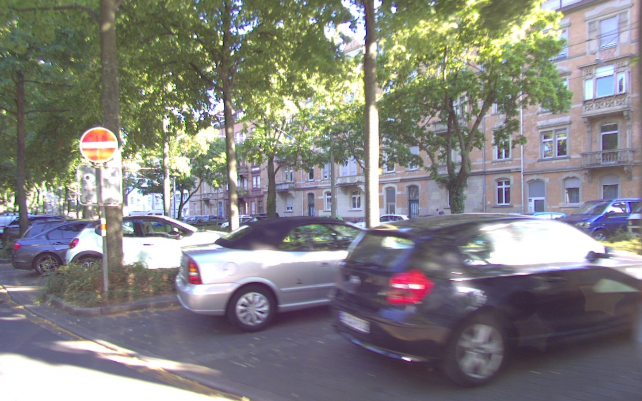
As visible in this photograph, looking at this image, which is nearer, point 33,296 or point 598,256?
point 598,256

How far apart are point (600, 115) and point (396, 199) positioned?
1910 cm

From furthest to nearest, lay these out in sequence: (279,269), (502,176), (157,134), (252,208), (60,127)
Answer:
1. (252,208)
2. (502,176)
3. (60,127)
4. (157,134)
5. (279,269)

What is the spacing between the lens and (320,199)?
53527mm

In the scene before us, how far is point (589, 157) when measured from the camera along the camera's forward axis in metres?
31.2

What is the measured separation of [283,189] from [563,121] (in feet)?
111

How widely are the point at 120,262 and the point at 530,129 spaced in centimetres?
3385

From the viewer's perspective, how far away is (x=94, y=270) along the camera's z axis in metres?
9.62

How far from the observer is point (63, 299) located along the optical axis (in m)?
7.70

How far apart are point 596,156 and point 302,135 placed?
2067cm

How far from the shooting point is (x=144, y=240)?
9957mm

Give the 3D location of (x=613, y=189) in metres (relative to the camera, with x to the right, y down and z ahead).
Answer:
(20.35, -0.77, 30.85)

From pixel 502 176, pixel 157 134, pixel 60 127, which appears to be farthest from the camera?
pixel 502 176

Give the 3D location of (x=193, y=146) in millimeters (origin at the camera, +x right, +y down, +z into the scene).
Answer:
(-14116, -5808, 49120)

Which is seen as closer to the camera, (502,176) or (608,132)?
(608,132)

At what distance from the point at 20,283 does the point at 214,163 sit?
4191 centimetres

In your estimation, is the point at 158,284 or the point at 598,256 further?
the point at 158,284

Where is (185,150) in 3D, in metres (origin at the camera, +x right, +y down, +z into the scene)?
(-15.06, -5.40, 49.30)

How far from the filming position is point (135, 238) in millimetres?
10000

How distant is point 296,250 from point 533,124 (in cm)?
3375

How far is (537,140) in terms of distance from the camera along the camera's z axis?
34.1m

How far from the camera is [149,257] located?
994cm

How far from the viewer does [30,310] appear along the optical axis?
302 inches
